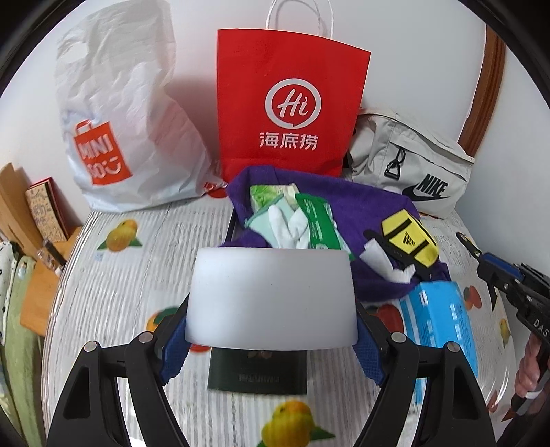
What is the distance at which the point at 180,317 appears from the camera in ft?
0.279

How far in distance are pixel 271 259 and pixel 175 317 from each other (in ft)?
0.178

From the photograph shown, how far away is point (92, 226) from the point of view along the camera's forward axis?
27.9cm

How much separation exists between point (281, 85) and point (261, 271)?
0.909 ft

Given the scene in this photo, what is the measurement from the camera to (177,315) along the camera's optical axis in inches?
3.42

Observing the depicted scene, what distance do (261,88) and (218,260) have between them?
0.269 metres

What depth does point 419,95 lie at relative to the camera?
34.1cm

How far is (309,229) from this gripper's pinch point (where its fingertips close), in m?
0.152

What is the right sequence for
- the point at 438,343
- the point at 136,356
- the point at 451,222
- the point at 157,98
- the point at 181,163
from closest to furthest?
the point at 136,356
the point at 438,343
the point at 157,98
the point at 181,163
the point at 451,222

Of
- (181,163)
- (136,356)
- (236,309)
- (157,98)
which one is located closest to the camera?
(136,356)

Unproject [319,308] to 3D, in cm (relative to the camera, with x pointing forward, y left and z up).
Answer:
(9.1, -2.2, -3.2)

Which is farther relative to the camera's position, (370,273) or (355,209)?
(355,209)

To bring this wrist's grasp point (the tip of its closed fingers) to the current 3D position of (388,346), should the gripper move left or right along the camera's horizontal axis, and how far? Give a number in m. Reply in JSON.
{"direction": "right", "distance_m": 0.047}

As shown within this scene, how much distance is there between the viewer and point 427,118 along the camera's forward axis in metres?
0.388

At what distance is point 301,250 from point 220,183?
0.986 ft

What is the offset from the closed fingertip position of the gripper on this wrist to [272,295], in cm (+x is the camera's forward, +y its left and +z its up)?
(-3.7, 0.0, 0.9)

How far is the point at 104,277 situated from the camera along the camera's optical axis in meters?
0.228

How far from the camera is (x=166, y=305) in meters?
0.224

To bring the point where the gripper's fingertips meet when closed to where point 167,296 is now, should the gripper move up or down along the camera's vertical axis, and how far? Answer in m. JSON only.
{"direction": "down", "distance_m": 0.036}

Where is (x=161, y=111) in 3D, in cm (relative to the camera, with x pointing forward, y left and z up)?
(20.1, 13.7, 15.8)

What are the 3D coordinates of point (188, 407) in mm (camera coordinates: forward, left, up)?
(153, 86, -174)

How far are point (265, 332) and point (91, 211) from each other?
1.390ft

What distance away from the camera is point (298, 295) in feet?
0.307

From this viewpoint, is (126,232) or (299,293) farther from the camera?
(126,232)

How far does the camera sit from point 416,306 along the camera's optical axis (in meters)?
0.216

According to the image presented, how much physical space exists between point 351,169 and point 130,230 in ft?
1.469

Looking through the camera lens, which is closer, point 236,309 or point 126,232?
point 236,309
